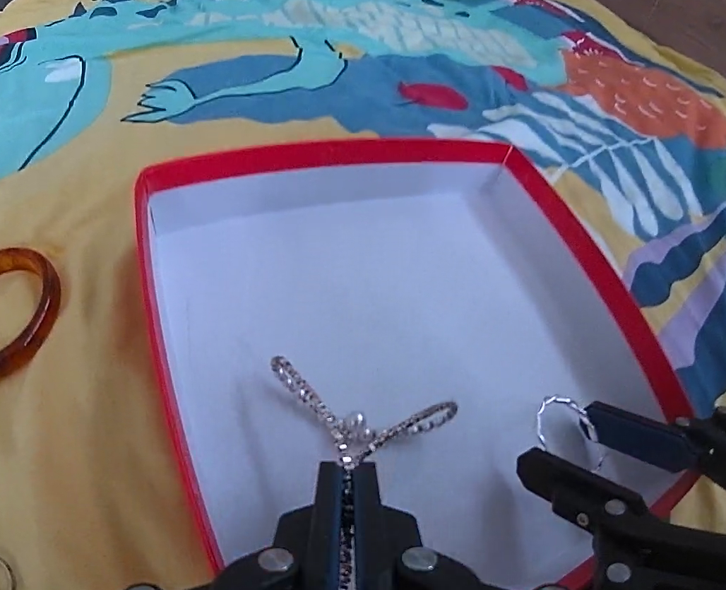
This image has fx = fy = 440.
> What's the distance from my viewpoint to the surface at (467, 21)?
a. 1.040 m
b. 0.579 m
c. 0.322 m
b
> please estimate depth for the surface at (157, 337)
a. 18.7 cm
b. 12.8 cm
b
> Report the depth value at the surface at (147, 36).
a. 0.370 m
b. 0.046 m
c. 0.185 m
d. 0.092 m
a
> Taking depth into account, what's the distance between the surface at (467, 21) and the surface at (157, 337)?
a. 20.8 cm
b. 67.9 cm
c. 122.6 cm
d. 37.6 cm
b
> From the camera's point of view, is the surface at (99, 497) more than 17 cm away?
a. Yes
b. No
b
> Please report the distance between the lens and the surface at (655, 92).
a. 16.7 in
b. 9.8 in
a
